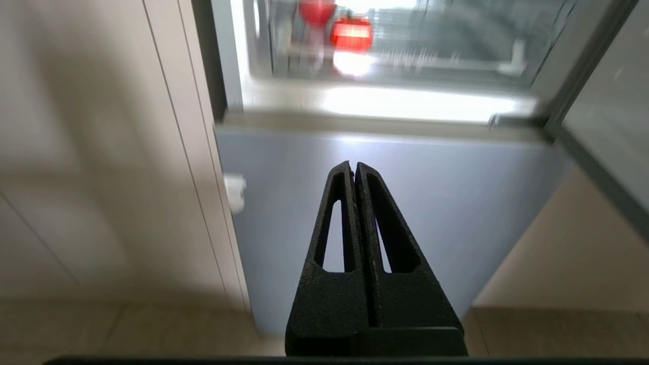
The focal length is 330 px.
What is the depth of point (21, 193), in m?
0.748
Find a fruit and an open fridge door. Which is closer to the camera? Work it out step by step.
Fruit: pixel (351, 34), depth ~ 57.5 cm
Open fridge door: pixel (608, 126), depth ~ 43.4 cm
Comparison: 43.4 < 57.5
Closer: open fridge door
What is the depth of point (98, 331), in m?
1.008
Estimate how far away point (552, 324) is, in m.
1.078
